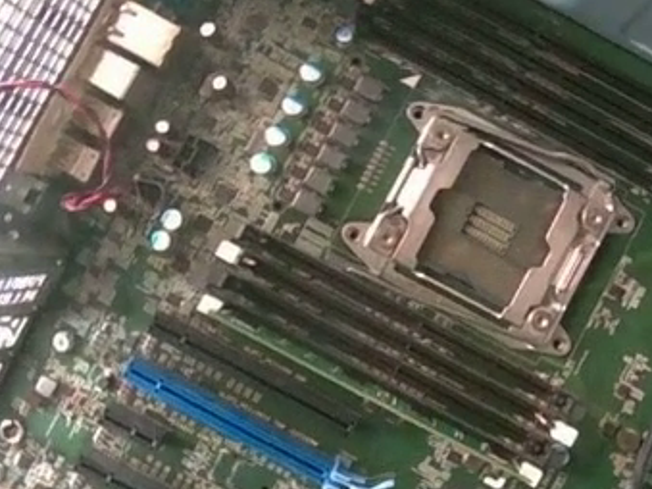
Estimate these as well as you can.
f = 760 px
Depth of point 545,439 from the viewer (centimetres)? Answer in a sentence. Point 545,439 is at a depth of 29 centimetres.
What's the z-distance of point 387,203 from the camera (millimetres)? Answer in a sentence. The distance between the lens and point 387,203 is 304 millimetres.
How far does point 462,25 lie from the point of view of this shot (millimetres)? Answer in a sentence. The depth of point 462,25 is 303 millimetres.
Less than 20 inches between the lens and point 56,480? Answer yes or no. Yes
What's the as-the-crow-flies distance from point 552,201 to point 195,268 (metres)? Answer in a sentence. Between point 552,201 and point 195,268, the distance is 0.15 metres.
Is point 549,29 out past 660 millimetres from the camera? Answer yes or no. No
